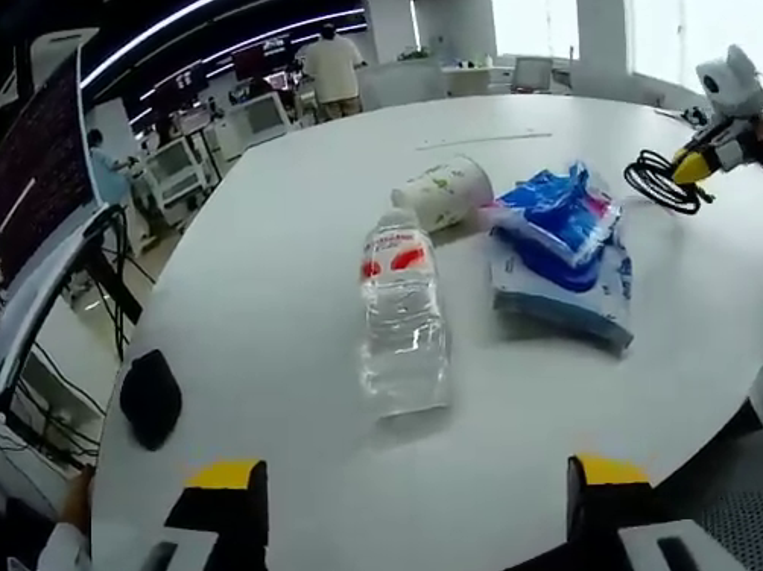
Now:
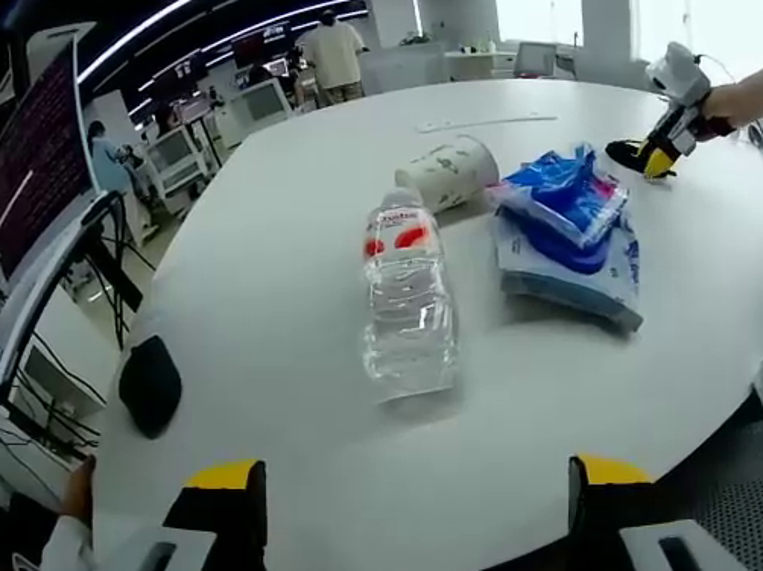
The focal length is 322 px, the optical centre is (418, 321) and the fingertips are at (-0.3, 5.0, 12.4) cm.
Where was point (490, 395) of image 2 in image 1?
[482, 411]
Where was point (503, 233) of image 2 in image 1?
[497, 252]
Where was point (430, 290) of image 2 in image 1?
[425, 311]
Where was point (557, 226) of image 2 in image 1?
[550, 246]
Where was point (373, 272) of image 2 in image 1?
[369, 292]
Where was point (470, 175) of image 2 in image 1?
[465, 195]
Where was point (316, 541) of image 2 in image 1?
[315, 550]
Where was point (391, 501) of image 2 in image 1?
[387, 513]
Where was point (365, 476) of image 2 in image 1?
[361, 488]
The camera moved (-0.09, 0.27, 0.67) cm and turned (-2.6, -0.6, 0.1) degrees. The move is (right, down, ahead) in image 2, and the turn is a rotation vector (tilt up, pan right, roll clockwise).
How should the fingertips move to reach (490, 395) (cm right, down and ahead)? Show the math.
Same point in image 1: (482, 411)
Lens distortion: small
Without the rotation = (482, 411) rotated by (2.6, 0.6, -0.1) degrees = (485, 395)
Shift in x = 485 - 490 = -5 px, too small to triangulate
Depth ≈ 17.7 cm
Right of the camera ≈ 4.1 cm
Down from the camera ≈ 4.2 cm
Offset = (right, down, depth) - fingertips = (4.1, 4.2, 17.7) - (-0.3, 5.0, 12.4) = (4.4, -0.8, 5.3) cm
Between the fingers? no
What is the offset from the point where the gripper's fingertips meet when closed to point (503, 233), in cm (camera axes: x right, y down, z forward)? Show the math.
Same point in image 1: (497, 252)
Lens distortion: small
Without the rotation = (497, 252) rotated by (2.6, 0.6, -0.1) degrees = (501, 236)
Shift in y = 236 - 233 = 3 px, too small to triangulate
Depth ≈ 24.5 cm
Right of the camera ≈ 6.8 cm
Down from the camera ≈ -7.1 cm
Offset = (right, down, depth) - fingertips = (6.8, -7.1, 24.5) - (-0.3, 5.0, 12.4) = (7.1, -12.1, 12.1) cm
Between the fingers? no
